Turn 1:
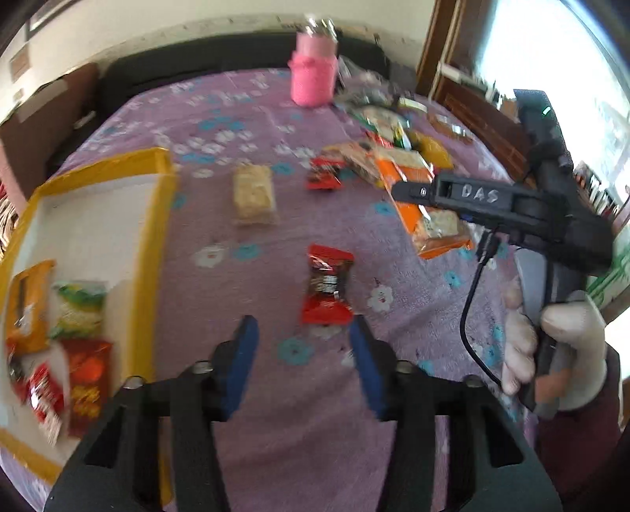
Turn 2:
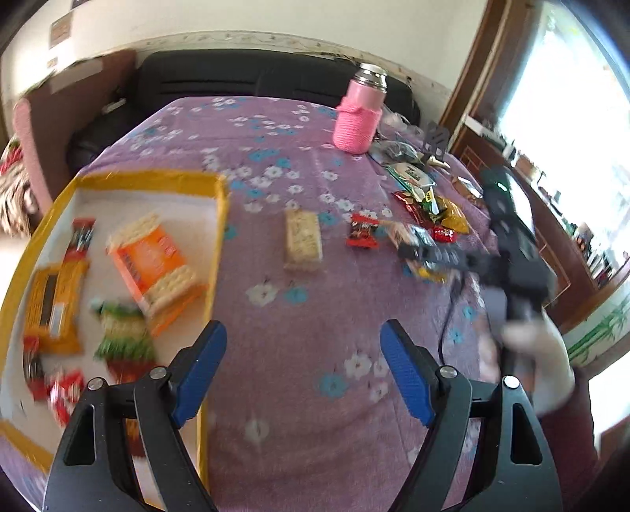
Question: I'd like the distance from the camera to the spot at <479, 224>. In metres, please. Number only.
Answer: 0.382

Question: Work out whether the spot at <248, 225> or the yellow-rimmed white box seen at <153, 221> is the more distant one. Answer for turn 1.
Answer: spot at <248, 225>

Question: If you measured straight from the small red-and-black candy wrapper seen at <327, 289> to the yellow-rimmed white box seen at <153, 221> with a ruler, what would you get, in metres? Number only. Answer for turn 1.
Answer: 0.143

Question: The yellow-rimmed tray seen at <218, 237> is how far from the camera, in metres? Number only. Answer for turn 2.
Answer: 0.192

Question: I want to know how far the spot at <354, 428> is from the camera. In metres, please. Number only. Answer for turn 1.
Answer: 0.126

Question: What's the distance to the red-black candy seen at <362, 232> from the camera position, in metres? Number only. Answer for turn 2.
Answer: 0.282

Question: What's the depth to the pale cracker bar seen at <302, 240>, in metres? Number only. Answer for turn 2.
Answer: 0.257

